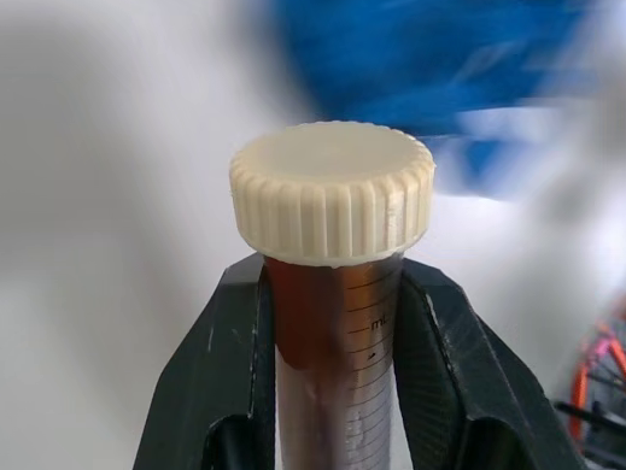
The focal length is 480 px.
1. I'd like to know which is nearer the camera: the spot at pixel [290, 254] or the spot at pixel [226, 43].
(A) the spot at pixel [226, 43] (B) the spot at pixel [290, 254]
(B) the spot at pixel [290, 254]
2. I'd like to know which is nearer the camera: the spot at pixel [370, 275] or the spot at pixel [59, 298].
(A) the spot at pixel [59, 298] (B) the spot at pixel [370, 275]
(B) the spot at pixel [370, 275]
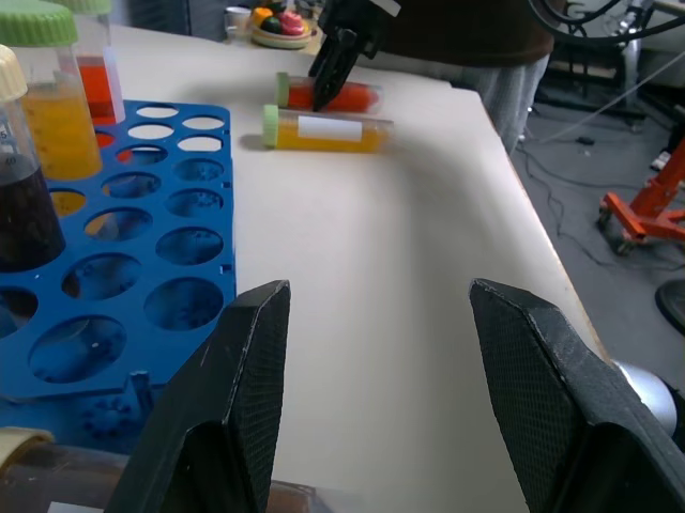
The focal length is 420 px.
3. I'd like to know which is nearer the camera: the spot at pixel [443, 481] or the spot at pixel [336, 72].
(A) the spot at pixel [443, 481] (B) the spot at pixel [336, 72]
(A) the spot at pixel [443, 481]
4. I'd like to know which is nearer the camera: the spot at pixel [421, 165] or the spot at pixel [23, 122].
(A) the spot at pixel [23, 122] (B) the spot at pixel [421, 165]
(A) the spot at pixel [23, 122]
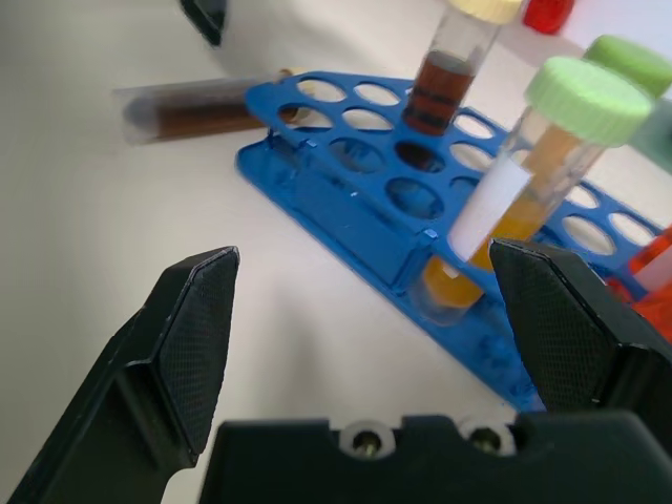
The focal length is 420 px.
5. I'd like to know which is nearer the camera: the spot at pixel [211, 288] or the spot at pixel [490, 125].
(A) the spot at pixel [490, 125] (B) the spot at pixel [211, 288]
(B) the spot at pixel [211, 288]
6. I'd like to know which is nearer the camera: the spot at pixel [383, 123] or the spot at pixel [87, 270].
(A) the spot at pixel [87, 270] (B) the spot at pixel [383, 123]
(A) the spot at pixel [87, 270]
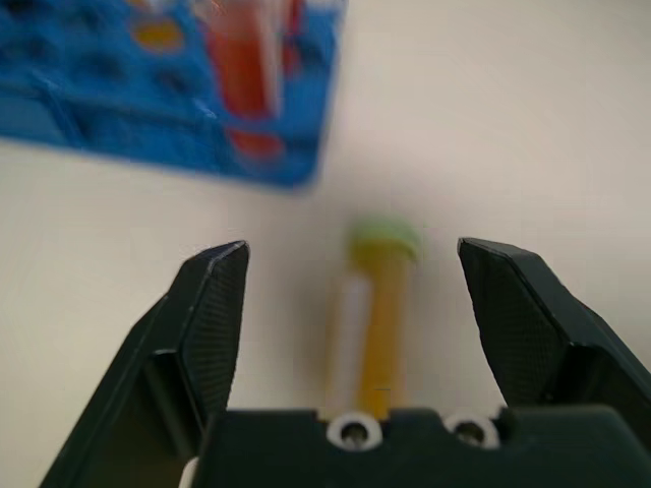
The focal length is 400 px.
7. I'd like to know which is nearer the camera: the spot at pixel [317, 108] or the spot at pixel [158, 364].
(A) the spot at pixel [158, 364] (B) the spot at pixel [317, 108]
(A) the spot at pixel [158, 364]
8. I'd like to know which is nearer the camera: the spot at pixel [247, 82] or the spot at pixel [179, 63].
(A) the spot at pixel [179, 63] (B) the spot at pixel [247, 82]
(B) the spot at pixel [247, 82]
